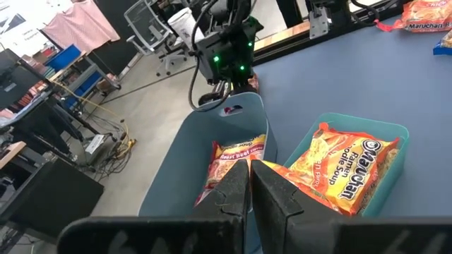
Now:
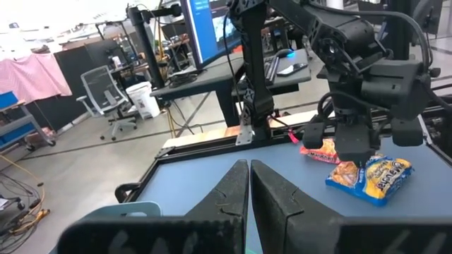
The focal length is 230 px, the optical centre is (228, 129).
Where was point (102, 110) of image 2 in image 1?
[151, 47]
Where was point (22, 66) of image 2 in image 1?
[71, 18]
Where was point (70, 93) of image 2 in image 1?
[118, 37]
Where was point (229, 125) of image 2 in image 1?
[290, 26]
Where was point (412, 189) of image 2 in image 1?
out of view
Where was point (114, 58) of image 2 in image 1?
out of view
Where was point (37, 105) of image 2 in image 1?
[95, 54]
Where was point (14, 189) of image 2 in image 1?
[105, 126]
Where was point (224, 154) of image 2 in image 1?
[296, 51]
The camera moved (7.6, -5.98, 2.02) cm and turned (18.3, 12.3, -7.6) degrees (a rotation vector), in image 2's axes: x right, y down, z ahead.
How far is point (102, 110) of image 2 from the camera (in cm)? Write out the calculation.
Same point in image 1: (151, 47)
Lens distortion: small
Corrected for the turn = (151, 47) rotated by (-18.3, -12.3, 7.6) degrees = (106, 107)
Parallax in x = 106 - 102 = 4 px, too small to triangulate
Depth: about 347.3 cm
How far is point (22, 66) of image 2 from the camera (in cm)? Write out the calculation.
Same point in image 1: (71, 18)
Lens distortion: small
Corrected for the turn = (71, 18) rotated by (-18.3, -12.3, 7.6) degrees = (25, 64)
Parallax in x = 25 - 22 = 3 px, too small to triangulate
Depth: about 463.7 cm
